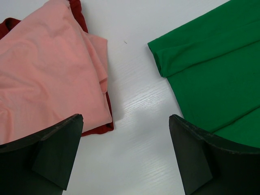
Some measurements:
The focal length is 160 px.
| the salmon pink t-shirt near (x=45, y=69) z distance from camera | 0.264 m |
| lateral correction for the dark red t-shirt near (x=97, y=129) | left |
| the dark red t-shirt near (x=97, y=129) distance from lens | 0.274 m |
